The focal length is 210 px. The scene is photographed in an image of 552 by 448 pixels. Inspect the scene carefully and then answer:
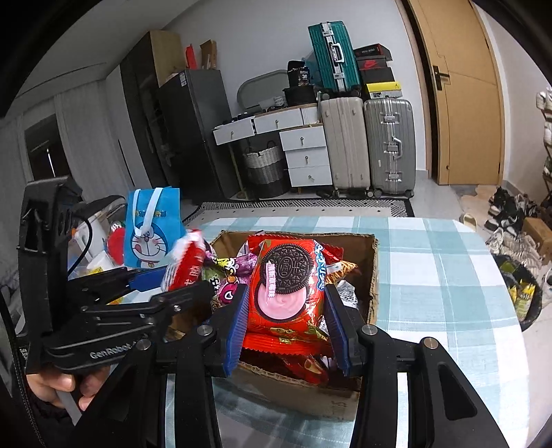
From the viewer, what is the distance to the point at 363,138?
130.8cm

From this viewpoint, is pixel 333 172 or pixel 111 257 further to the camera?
pixel 333 172

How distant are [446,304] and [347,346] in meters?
0.27

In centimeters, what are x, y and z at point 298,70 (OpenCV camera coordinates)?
(9.1, -119.2, 114.9)

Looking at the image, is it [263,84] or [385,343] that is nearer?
[385,343]

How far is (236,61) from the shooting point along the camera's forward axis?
5.497 feet

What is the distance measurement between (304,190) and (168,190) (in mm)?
1517

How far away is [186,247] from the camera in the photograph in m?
0.19

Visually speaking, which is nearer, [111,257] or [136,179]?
[111,257]

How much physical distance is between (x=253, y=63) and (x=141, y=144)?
78.77 inches

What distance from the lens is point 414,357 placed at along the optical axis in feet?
0.20

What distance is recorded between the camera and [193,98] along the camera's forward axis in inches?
64.86

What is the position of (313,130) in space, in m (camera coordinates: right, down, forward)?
(0.211, -0.811, 1.438)

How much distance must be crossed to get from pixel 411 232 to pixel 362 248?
24.0cm

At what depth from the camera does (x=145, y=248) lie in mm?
588

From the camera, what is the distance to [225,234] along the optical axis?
0.30 meters

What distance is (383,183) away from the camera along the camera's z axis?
4.874ft
